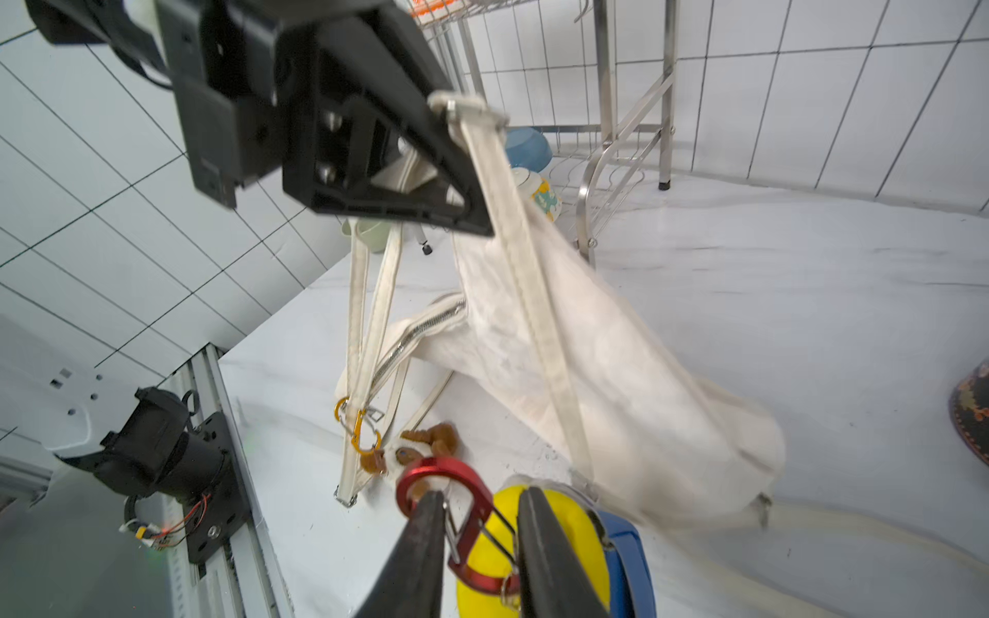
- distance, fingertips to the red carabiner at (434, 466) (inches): 0.7
